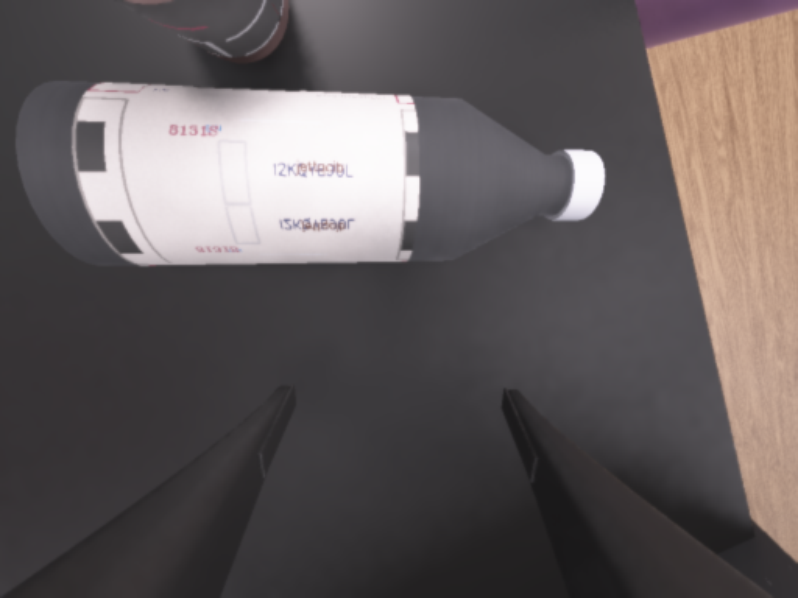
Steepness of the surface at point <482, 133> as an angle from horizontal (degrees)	49
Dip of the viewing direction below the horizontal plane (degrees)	64
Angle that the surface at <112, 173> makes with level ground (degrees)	10
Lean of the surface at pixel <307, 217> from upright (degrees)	78
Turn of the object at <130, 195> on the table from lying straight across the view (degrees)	2
